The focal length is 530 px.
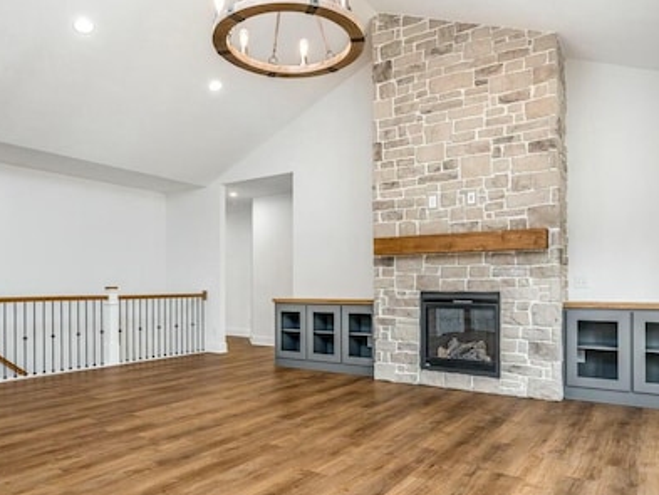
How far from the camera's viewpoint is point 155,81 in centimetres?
606

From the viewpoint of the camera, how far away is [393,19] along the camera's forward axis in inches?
241

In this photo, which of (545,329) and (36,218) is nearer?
(545,329)

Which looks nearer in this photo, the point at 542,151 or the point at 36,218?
the point at 542,151

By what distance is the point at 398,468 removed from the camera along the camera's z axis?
119 inches

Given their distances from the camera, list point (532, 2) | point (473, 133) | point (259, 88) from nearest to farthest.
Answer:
1. point (532, 2)
2. point (473, 133)
3. point (259, 88)

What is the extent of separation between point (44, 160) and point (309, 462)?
18.6 ft

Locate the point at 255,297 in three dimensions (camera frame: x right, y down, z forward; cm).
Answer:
(-138, 96, 979)

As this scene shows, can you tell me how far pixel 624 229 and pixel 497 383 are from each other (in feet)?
6.44

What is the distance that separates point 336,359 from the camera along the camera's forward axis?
21.1 feet

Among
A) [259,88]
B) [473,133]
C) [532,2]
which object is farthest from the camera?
[259,88]

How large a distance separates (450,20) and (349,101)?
1.89m

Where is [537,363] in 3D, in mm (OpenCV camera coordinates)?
(1974, 1108, 4934)

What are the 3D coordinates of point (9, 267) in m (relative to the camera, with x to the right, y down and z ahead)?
(-4.34, 0.29, 7.12)

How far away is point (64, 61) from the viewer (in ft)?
17.5

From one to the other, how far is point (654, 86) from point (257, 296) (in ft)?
22.5

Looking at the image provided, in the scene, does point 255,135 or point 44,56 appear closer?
point 44,56

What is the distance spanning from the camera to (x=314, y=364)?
6585 millimetres

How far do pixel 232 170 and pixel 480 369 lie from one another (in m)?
4.96

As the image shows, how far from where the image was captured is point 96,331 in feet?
25.3

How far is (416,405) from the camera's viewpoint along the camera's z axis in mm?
4648

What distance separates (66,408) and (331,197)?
416 centimetres

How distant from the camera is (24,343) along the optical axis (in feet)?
22.9
